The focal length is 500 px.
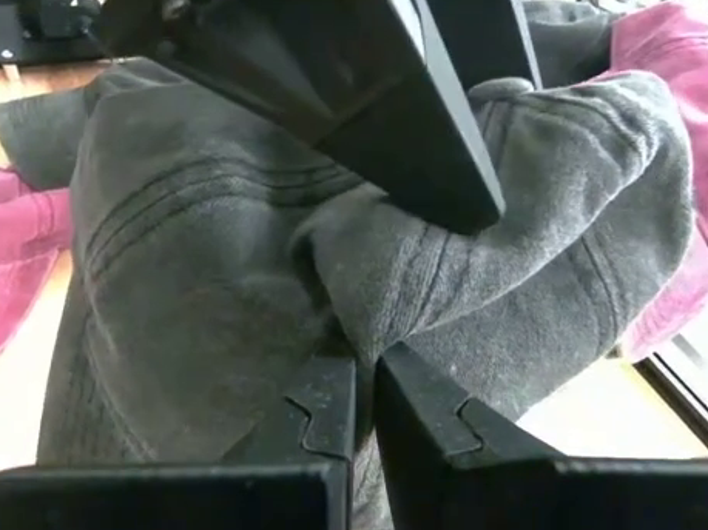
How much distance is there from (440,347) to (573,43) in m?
0.309

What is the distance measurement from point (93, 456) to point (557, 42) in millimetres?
355

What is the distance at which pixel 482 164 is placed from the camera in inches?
3.93

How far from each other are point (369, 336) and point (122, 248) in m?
0.062

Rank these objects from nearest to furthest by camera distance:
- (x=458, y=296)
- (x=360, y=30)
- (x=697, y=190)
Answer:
(x=360, y=30), (x=458, y=296), (x=697, y=190)

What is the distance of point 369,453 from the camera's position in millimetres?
94

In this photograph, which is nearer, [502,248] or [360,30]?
[360,30]

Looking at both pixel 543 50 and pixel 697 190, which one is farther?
pixel 543 50

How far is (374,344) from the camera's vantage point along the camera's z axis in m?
0.095

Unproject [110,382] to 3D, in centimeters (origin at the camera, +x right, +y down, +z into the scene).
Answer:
(-6.1, 3.0, 12.1)

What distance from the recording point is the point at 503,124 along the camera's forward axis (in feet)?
0.391

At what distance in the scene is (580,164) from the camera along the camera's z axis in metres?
0.113

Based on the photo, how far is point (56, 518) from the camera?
0.034 metres

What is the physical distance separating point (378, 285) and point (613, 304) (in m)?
0.064

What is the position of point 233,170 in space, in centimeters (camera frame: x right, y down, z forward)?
(-2.8, -2.2, 11.4)

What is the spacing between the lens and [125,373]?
116mm

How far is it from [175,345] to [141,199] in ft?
0.115

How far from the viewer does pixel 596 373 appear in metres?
0.476

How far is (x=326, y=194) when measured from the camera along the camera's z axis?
11.6 cm

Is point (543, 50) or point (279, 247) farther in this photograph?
point (543, 50)

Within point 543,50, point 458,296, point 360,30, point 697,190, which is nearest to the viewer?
point 360,30

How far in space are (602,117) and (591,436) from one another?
388 millimetres

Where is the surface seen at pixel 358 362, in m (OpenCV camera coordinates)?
(0.001, 0.018, 0.091)
